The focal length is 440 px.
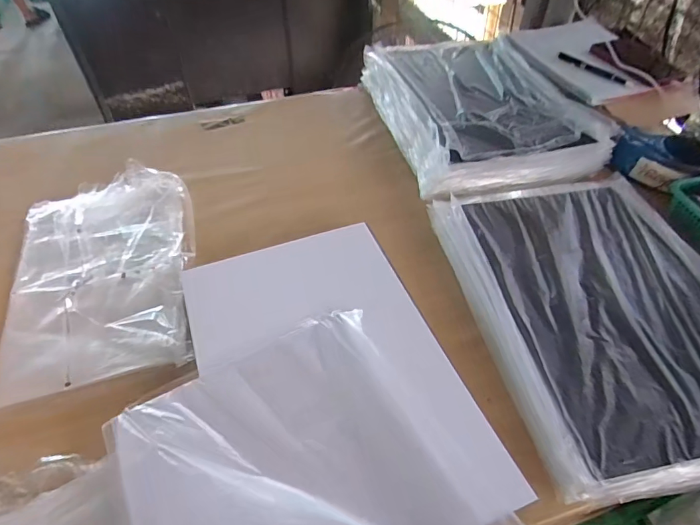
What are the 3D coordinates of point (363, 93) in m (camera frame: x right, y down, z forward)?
(0.031, -0.380, 0.989)

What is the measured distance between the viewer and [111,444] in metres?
0.435

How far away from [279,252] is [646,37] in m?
0.919

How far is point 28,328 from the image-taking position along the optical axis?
1.830ft

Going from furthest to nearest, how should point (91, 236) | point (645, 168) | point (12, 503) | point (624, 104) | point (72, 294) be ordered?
point (624, 104)
point (645, 168)
point (91, 236)
point (72, 294)
point (12, 503)

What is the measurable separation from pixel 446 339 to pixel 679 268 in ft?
1.084

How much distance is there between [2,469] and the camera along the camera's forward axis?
1.485 feet

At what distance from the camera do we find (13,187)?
0.774 metres

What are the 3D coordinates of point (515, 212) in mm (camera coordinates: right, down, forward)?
(250, -75, 664)

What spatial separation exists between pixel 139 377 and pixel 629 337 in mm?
578

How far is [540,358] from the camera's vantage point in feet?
1.631

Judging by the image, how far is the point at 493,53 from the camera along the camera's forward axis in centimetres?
95.3

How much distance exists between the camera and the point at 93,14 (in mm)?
2257

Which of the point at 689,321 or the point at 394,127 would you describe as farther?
the point at 394,127

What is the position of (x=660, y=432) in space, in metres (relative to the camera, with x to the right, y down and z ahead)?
(0.315, 0.173, 0.447)

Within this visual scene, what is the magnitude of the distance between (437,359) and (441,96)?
1.749 feet

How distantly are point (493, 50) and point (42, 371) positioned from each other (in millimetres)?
1005

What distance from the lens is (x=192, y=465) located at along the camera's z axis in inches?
15.78

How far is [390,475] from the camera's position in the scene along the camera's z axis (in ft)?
1.319

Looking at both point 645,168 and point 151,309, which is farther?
point 645,168

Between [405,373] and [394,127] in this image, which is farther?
[394,127]

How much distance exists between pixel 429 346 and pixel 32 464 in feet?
1.423

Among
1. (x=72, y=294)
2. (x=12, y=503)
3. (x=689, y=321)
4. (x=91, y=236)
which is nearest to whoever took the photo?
(x=12, y=503)
